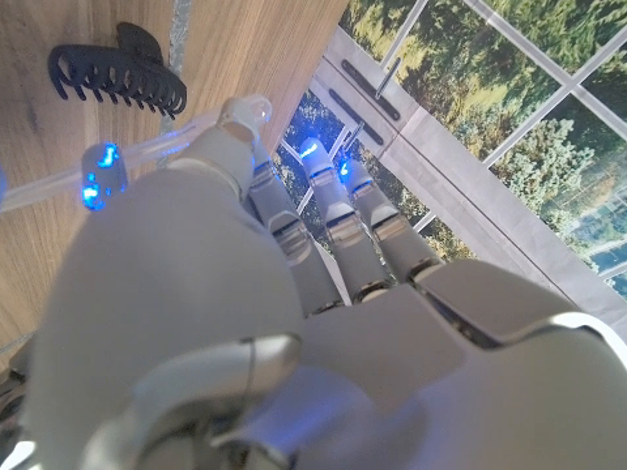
Question: Tell me if the surface at (338, 106) is beyond 1000 mm from the camera.
Answer: no

Question: I'd like the distance from the camera to the surface at (256, 81). Answer in a sentence.
Answer: The camera is 411 mm from the surface at (256, 81).

Question: How far is the surface at (472, 78) from where the picture was taken? Answer in a sentence.
Answer: It's 378 mm away.

Question: Find the depth of the surface at (591, 218). Tell me briefly.
Answer: Roughly 356 mm from the viewpoint.

Question: Measure the straight-line distance from the surface at (472, 78) to the surface at (237, 60). Tell me briefly.
Answer: Around 297 mm.

Question: Is it the surface at (55, 90) or the surface at (491, 187) that's farther from the camera? Answer in a sentence.
Answer: It's the surface at (491, 187).

Question: Can you tell how far the surface at (237, 60) is from the camera? Tell me briefly.
Answer: 356 mm or so.

Question: Estimate, in the real 3D scene, the distance from the surface at (591, 218) to the surface at (338, 106). Tell me briefly.
Answer: 379 mm

